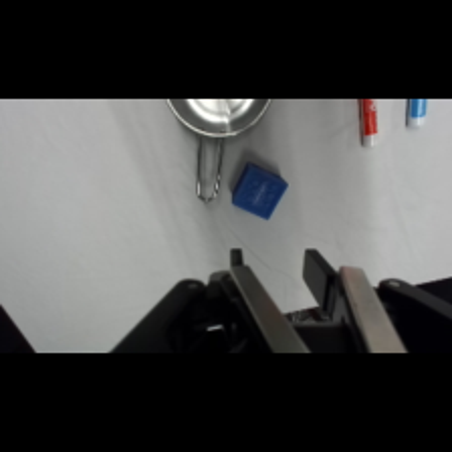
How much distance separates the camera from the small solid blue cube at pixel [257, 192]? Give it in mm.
Roughly 326 mm.
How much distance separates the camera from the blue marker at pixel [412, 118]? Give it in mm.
Roughly 324 mm.
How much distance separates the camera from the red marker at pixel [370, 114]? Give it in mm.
Roughly 320 mm.
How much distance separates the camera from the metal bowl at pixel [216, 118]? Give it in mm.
Roughly 334 mm.
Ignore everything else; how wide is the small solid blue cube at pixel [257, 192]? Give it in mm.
59 mm, roughly.
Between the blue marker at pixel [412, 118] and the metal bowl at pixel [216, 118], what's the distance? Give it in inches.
About 10.2 in apart.
